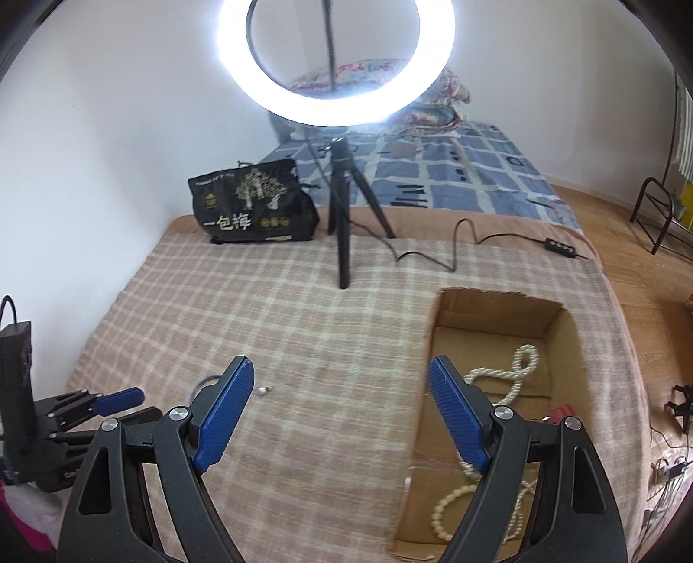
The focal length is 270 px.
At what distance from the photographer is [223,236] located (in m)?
0.475

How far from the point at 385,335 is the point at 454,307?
0.087 metres

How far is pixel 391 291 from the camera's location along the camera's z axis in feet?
1.160

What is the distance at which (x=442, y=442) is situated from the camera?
0.683 ft

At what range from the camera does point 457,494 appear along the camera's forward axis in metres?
0.164

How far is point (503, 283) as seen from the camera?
33.3 cm

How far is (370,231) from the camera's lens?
45.0 centimetres

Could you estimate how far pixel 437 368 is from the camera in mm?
104

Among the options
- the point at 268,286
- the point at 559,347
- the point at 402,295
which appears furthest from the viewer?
the point at 268,286

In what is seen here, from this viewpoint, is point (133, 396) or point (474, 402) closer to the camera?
point (474, 402)

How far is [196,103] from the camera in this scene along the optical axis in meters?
0.540

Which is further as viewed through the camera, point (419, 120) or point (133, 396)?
point (419, 120)

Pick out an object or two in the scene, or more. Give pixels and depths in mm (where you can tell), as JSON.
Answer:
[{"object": "box", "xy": [427, 381]}, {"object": "bead bracelet", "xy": [450, 507]}, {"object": "earring", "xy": [263, 391], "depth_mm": 277}]

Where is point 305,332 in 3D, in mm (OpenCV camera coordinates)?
(-44, 56, 327)

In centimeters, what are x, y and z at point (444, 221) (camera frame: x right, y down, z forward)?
(18.5, -11.8, 44.3)

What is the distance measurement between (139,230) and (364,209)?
0.515 m

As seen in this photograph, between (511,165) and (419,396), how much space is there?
80.8 cm

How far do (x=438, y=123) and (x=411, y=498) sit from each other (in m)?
1.079
